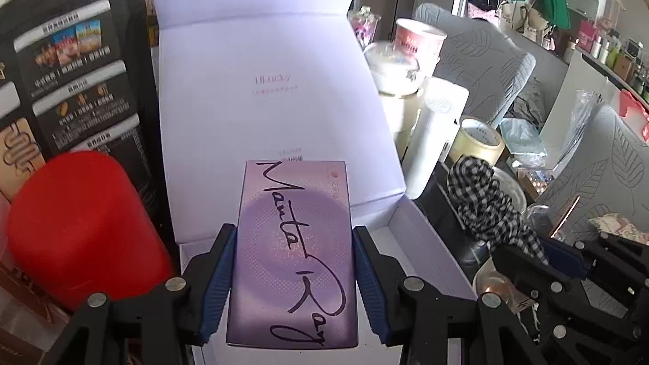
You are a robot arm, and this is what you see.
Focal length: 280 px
Which one is closer up, the red cylinder at (81,233) or the black snack bag at (94,97)?

The red cylinder.

Depth reading at the purple box at (293,279) (cm)?

9.9 centimeters.

check: width of the purple box at (293,279) < 2.3 centimeters? True or false?

False.

